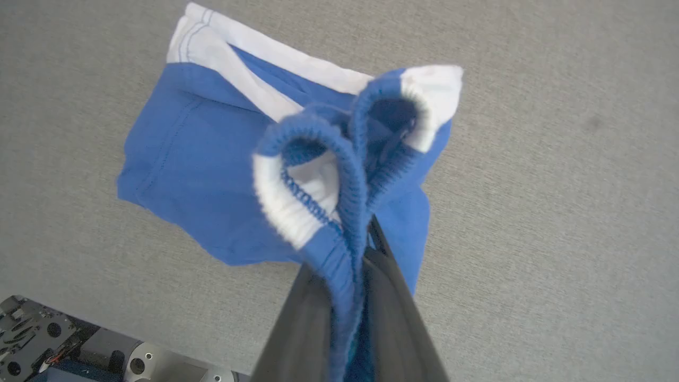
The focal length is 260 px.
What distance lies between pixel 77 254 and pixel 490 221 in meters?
0.329

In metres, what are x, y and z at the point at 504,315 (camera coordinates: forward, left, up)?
(0.211, -0.135, -0.103)

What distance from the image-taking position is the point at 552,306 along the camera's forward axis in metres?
0.213

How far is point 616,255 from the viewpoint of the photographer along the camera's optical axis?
0.216 meters

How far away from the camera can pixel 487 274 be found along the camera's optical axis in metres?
0.207

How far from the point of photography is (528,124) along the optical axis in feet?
0.682

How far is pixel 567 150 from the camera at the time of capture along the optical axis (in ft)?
0.692

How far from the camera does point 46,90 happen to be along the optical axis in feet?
0.610

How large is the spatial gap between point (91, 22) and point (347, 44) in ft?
0.639

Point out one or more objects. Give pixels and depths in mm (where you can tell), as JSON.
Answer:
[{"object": "elastic waistband", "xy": [313, 128]}, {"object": "shorts", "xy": [191, 170], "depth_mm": 182}]

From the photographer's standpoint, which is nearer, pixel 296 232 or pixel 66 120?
pixel 296 232

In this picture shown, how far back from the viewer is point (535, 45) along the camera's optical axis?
21.2 cm

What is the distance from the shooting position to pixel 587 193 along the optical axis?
8.36 inches

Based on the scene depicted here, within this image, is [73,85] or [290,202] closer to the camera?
[290,202]

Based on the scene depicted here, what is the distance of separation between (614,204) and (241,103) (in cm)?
31.2

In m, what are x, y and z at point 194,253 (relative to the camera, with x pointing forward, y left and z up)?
(0.200, 0.111, -0.049)

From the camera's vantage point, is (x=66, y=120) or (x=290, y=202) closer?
(x=290, y=202)

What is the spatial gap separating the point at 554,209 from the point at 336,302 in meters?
0.225
